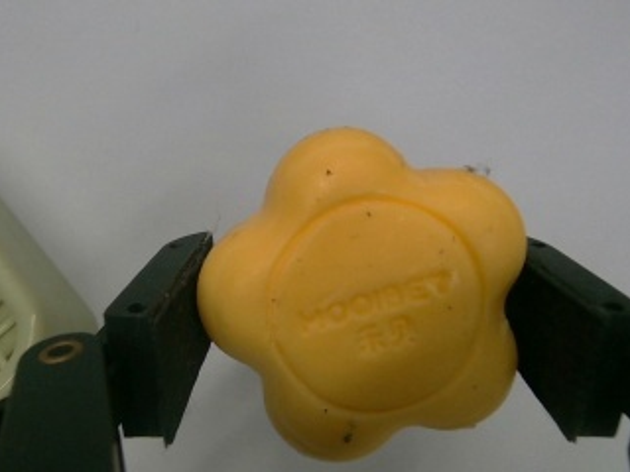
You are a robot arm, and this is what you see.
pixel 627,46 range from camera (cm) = 19.9
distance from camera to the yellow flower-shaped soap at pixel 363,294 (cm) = 7.0
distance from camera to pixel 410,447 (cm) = 14.5
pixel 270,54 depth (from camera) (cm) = 19.5
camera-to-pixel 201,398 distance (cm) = 14.9
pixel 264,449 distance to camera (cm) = 14.4
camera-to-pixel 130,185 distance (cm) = 17.4
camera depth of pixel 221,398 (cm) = 14.9
